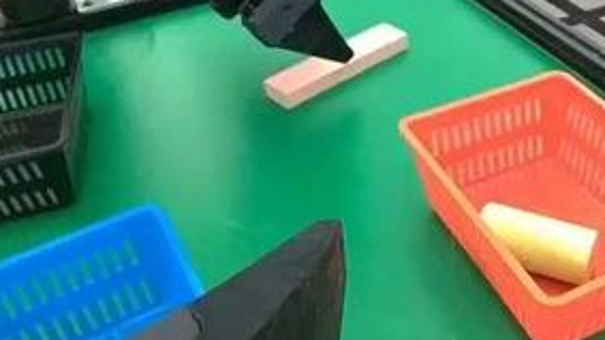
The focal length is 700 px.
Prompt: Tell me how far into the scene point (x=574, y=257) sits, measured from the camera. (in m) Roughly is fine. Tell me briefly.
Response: From the viewpoint of this photo, point (x=574, y=257) is 0.32m away.

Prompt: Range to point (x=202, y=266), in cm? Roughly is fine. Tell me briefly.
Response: The camera sees point (x=202, y=266) at a depth of 39cm.

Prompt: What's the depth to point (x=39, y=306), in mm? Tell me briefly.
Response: The estimated depth of point (x=39, y=306) from the camera is 342mm.

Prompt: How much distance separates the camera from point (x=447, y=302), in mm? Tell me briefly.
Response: From the viewpoint of this photo, point (x=447, y=302) is 341mm away.

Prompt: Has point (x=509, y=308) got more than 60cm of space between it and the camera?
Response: Nope.

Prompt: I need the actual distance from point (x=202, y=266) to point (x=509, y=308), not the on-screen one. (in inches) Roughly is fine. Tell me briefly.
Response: The direct distance between point (x=202, y=266) and point (x=509, y=308) works out to 7in.

